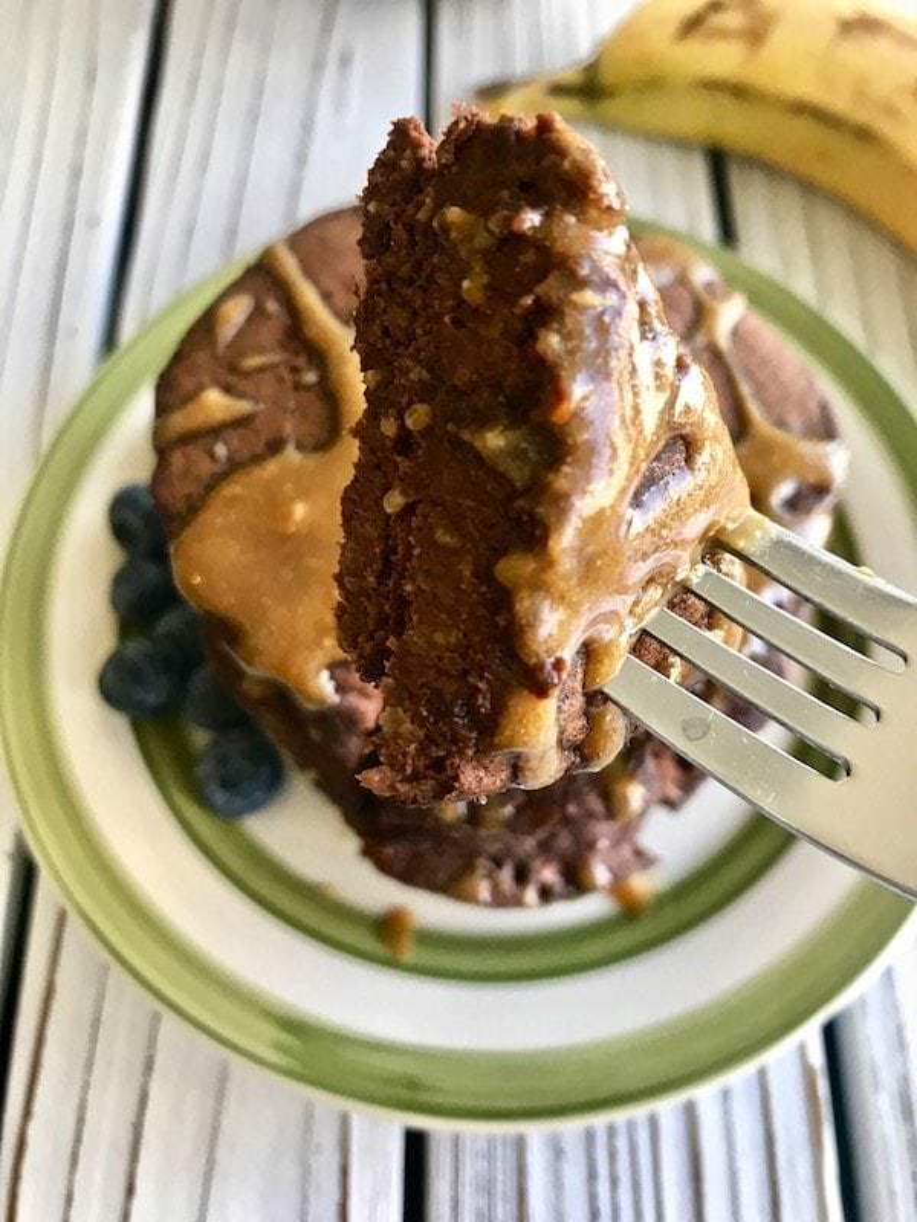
Query: In the real world, how wide is the blueberry at x=237, y=772?
a: 26 mm b: 13 mm c: 52 mm d: 102 mm
Result: b
Query: will need to grip the chocolate pancake at x=344, y=712, how wide is it
a: 107 mm b: 51 mm
Result: a
Query: How much distance lies between the fork tine at x=716, y=743 and the blueberry at x=237, y=772, point to point?
a: 84 mm b: 30 mm c: 139 mm d: 50 mm
Result: a
Query: Which is nearer to us in this shot, the blueberry at x=237, y=772 or the fork tine at x=716, y=743?
a: the fork tine b: the blueberry
Result: a
